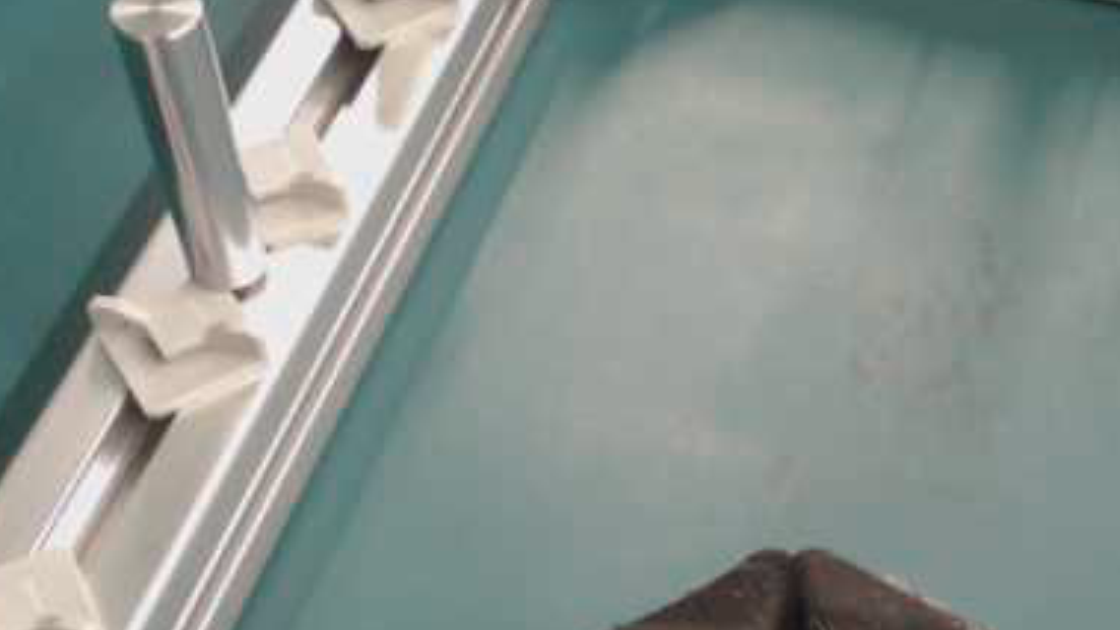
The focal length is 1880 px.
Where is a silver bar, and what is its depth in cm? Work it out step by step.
Location: (161, 25)
Endpoints: (153, 146), (230, 124)
Size in pixels = sqrt((230 - 153)^2 + (146 - 124)^2) = 80 px
True size ≈ 1.1 cm
Distance from the camera = focal length * true size / size in pixels = 1880 * 1.1 / 80 = 25.9 cm
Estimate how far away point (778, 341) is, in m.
0.316
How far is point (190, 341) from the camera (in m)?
0.271
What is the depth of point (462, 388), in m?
0.308
